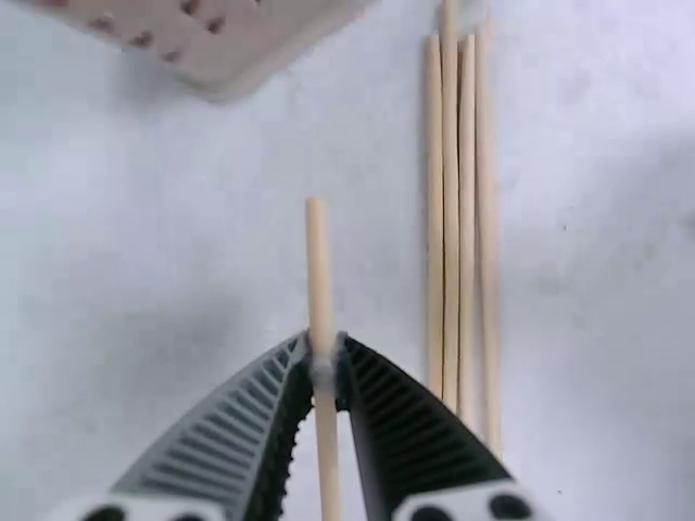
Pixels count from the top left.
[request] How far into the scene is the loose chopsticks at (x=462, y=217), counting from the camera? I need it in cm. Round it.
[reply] roughly 18 centimeters
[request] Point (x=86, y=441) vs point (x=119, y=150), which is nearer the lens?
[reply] point (x=119, y=150)
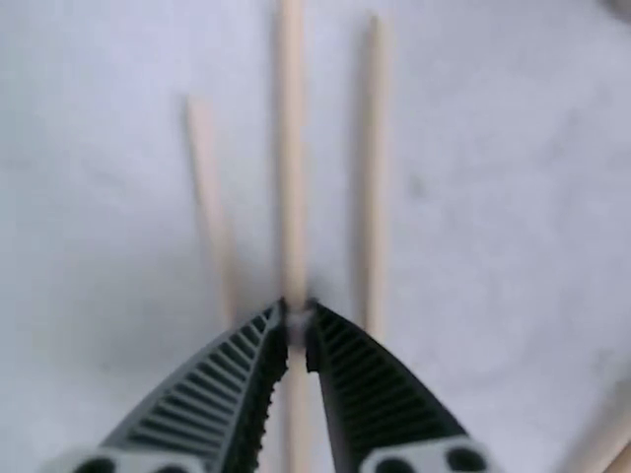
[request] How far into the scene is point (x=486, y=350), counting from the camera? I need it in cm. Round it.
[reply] roughly 14 centimeters
